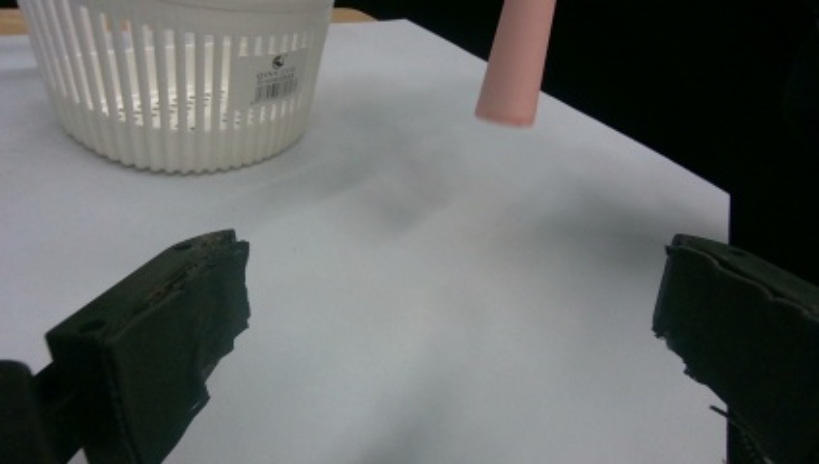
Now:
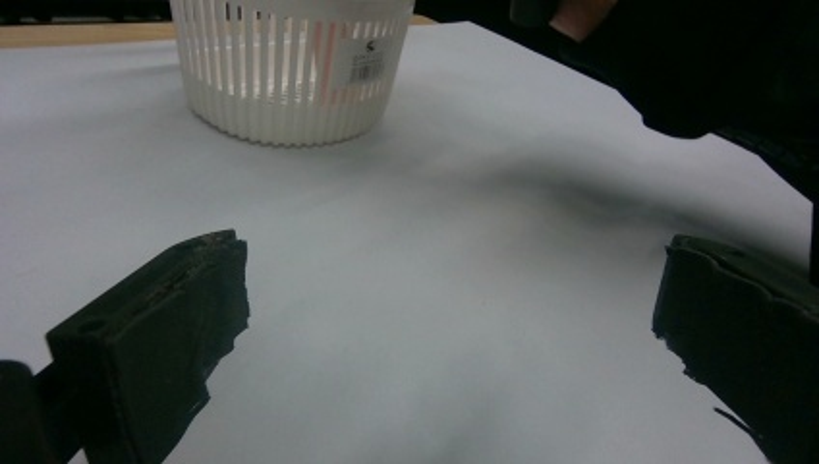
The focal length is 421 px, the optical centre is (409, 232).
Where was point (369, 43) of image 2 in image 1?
[276, 58]
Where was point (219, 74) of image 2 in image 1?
[90, 93]
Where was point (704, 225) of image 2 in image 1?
[634, 244]
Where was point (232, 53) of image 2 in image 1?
[103, 69]
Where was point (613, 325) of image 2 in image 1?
[542, 371]
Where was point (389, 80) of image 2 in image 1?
[306, 95]
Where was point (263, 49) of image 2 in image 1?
[141, 66]
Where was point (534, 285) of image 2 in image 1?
[461, 330]
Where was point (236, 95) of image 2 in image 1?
[115, 118]
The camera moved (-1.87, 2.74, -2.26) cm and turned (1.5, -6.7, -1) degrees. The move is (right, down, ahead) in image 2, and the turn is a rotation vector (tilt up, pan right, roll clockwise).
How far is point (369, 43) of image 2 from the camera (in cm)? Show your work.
In image 1: (276, 58)
Lens distortion: small
Without the rotation = (276, 58) rotated by (-1.5, 6.7, 1) degrees = (332, 74)
Disparity in x = 332 - 369 = -37 px
Pixels from centre = 332 - 409 = -77 px
Depth = (focal length * move right - pixels from centre * move ahead) / disparity = (421 * (-1.87) - (-77) * (-2.26)) / (-37) = (-787.27 - 174.02) / (-37) = -961.29 / (-37) = 26.0 cm
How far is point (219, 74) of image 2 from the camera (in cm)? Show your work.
In image 1: (90, 93)
Lens distortion: small
Without the rotation = (90, 93) rotated by (-1.5, 6.7, 1) degrees = (166, 110)
Disparity in x = 166 - 219 = -53 px
Pixels from centre = 166 - 409 = -243 px
Depth = (focal length * move right - pixels from centre * move ahead) / disparity = (421 * (-1.87) - (-243) * (-2.26)) / (-53) = (-787.27 - 549.18) / (-53) = -1336.45 / (-53) = 25.2 cm
